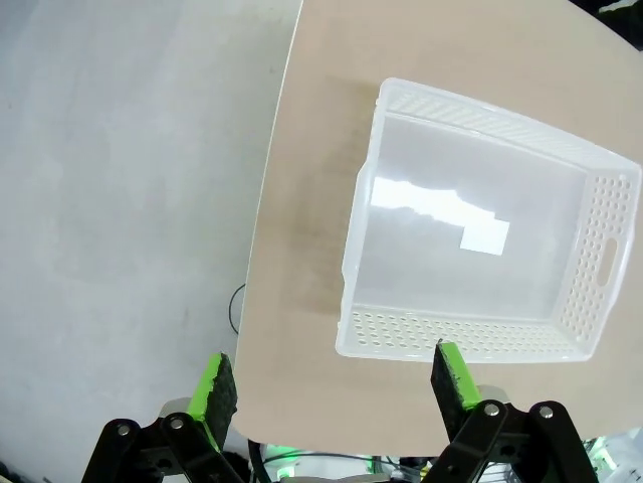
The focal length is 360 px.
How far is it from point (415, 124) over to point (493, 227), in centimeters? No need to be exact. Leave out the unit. 13
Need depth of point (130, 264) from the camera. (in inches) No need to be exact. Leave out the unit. 49
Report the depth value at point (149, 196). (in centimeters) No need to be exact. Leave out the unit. 118
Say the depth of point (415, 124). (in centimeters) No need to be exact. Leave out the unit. 31
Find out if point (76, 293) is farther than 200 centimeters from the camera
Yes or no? no
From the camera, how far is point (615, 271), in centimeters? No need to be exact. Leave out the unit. 28
